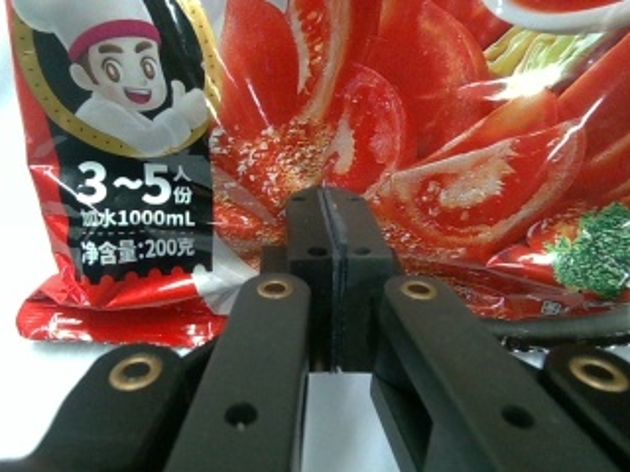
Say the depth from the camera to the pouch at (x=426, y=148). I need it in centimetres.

10.6 cm

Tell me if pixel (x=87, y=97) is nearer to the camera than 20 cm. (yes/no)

Yes

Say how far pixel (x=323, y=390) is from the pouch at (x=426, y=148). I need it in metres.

0.066 m

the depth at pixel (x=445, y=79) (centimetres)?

11.4 cm

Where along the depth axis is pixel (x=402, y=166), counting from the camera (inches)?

4.2 in

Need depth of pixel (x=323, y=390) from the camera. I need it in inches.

4.3 in

